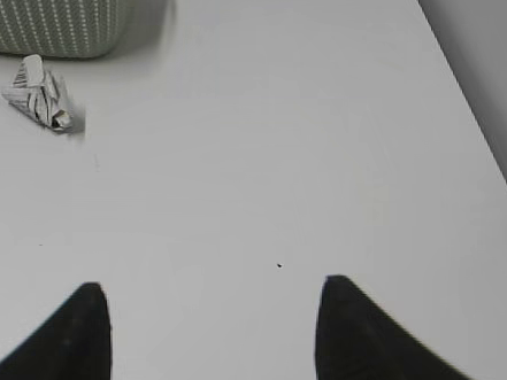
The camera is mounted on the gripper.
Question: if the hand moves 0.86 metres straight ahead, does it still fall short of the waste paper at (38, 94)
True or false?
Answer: false

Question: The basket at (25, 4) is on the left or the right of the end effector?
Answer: left

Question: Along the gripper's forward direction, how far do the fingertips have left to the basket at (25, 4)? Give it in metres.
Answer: 0.381

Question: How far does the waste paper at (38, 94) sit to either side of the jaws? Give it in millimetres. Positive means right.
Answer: -138

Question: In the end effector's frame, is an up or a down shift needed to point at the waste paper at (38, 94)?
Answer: down

